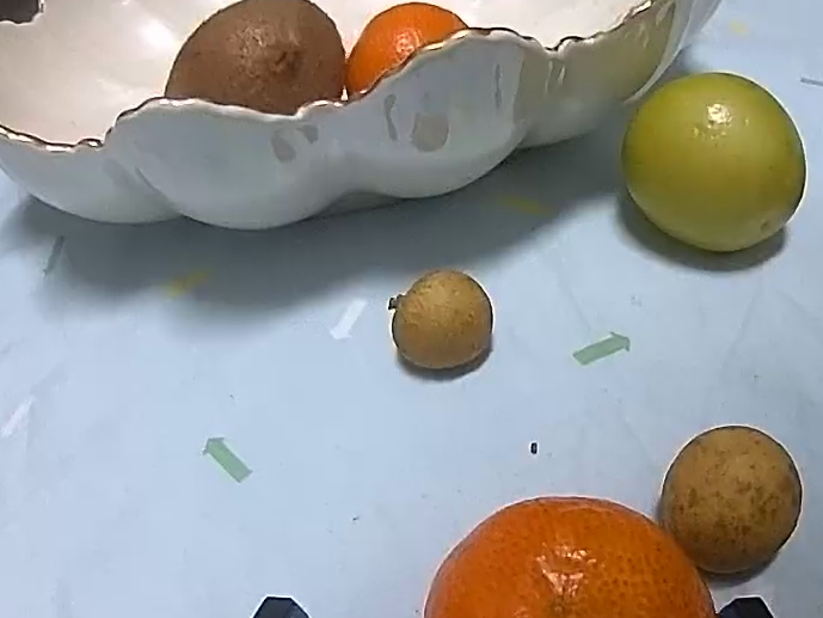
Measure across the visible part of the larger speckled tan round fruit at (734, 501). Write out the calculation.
Real size ≈ 2.6 cm
Edge pixels: (687, 444), (778, 553)
Apparent size = √((778 - 687)² + (553 - 444)²) = 142 px
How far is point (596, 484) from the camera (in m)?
0.147
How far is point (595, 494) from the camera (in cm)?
14.6
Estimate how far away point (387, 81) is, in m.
0.133
